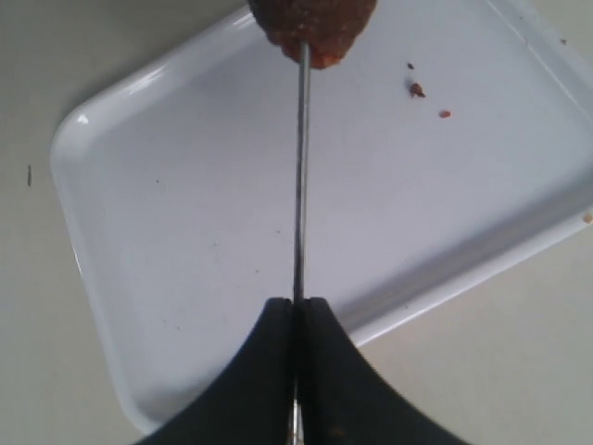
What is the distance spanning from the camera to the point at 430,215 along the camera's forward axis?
0.206m

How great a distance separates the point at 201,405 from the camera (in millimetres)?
70

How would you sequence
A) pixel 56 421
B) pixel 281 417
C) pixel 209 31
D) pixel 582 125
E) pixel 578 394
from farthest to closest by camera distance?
1. pixel 209 31
2. pixel 56 421
3. pixel 582 125
4. pixel 578 394
5. pixel 281 417

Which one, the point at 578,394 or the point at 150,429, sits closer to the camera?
the point at 578,394

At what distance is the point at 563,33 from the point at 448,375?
0.166 meters

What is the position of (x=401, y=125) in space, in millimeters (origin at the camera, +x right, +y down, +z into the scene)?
(52, -38, 222)

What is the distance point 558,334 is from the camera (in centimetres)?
18.3

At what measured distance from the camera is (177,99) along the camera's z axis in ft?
0.855

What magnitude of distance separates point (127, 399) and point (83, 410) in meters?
0.028

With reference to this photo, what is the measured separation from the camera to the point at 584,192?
19.2cm

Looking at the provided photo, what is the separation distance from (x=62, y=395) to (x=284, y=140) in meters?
0.168

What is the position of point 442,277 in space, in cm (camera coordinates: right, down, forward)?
(6.3, 3.1, 19.5)

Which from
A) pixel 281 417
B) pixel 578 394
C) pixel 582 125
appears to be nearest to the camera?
pixel 281 417

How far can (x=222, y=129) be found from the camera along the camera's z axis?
0.247 m

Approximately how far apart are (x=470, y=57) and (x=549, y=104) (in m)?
0.043

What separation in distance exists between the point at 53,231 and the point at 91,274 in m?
0.041

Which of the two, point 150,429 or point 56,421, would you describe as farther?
point 56,421

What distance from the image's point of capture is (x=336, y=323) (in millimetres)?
101

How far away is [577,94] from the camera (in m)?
0.204

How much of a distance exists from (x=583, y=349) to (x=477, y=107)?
0.111 metres

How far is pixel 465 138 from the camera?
21.2cm

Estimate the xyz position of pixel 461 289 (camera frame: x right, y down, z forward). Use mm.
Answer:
(69, 35, 188)
